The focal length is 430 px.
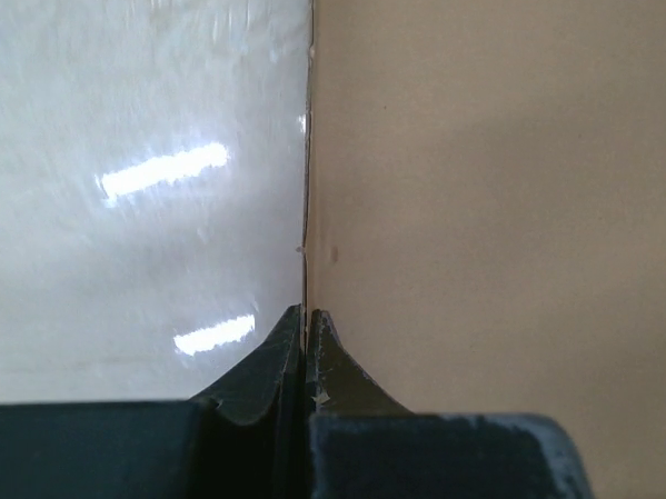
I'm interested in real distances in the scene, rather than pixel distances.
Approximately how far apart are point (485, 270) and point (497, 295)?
1.3 centimetres

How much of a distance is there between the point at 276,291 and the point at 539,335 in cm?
11.9

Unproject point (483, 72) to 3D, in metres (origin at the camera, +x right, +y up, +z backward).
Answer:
(0.061, 0.072, -0.175)

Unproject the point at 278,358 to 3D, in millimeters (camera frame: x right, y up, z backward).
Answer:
(-12, -25, -98)

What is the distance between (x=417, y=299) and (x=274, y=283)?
0.062 metres

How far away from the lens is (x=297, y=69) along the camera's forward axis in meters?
0.173

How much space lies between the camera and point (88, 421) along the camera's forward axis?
1.27 inches

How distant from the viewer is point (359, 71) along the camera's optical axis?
0.566 feet

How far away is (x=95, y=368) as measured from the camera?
0.618 feet

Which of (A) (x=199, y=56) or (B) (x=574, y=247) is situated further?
(B) (x=574, y=247)

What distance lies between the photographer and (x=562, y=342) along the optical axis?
19.5cm

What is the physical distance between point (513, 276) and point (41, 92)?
0.209m

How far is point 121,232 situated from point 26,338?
0.063 metres

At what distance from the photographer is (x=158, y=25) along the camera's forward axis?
168 millimetres

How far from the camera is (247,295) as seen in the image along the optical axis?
0.187 m

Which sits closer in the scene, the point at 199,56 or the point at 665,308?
the point at 199,56

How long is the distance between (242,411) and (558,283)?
0.169 meters

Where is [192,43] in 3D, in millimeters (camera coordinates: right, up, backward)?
(-55, 81, -169)

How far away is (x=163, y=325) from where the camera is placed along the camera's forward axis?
0.613ft

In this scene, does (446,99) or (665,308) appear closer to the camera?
(446,99)

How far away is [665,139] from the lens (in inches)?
7.28
